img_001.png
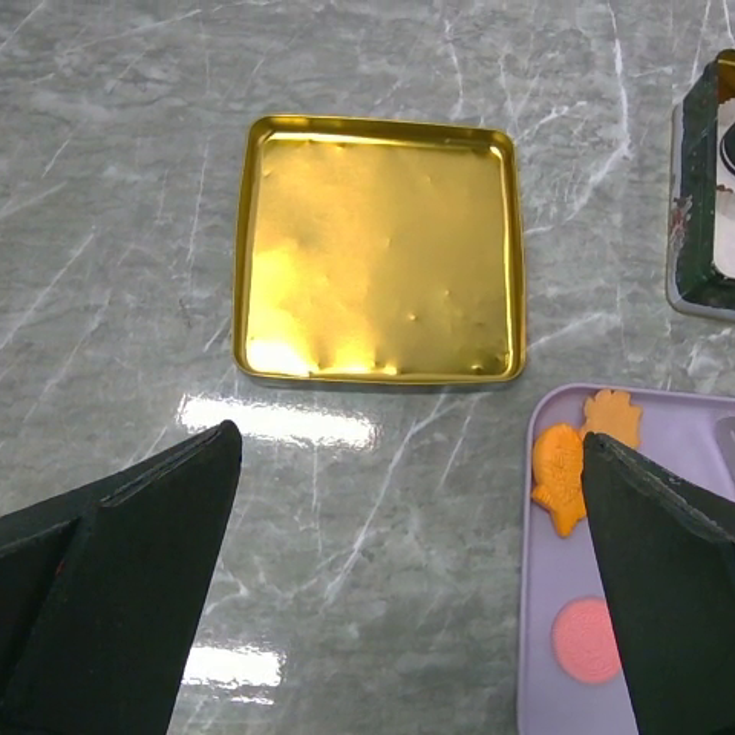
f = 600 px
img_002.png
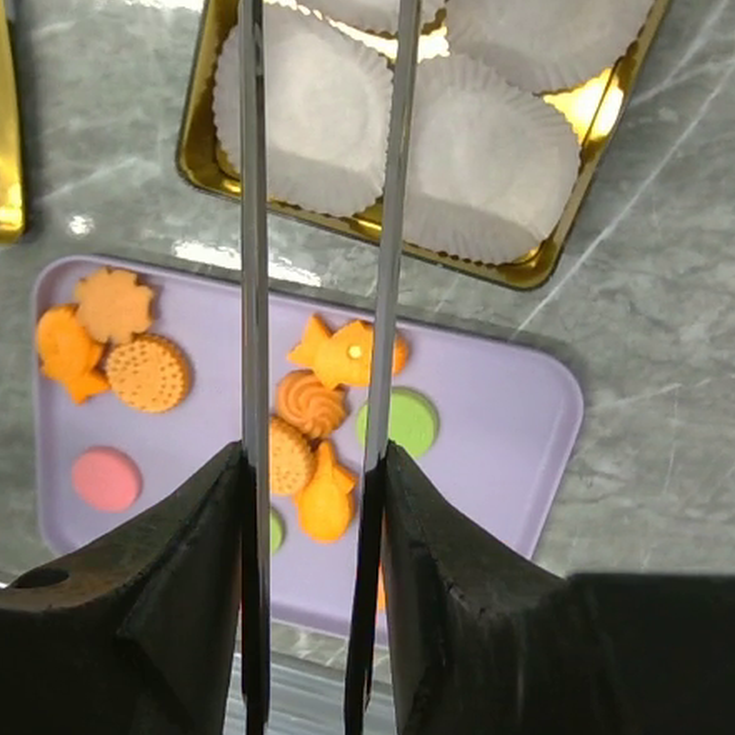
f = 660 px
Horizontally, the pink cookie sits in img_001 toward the right.
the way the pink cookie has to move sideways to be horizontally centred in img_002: right.
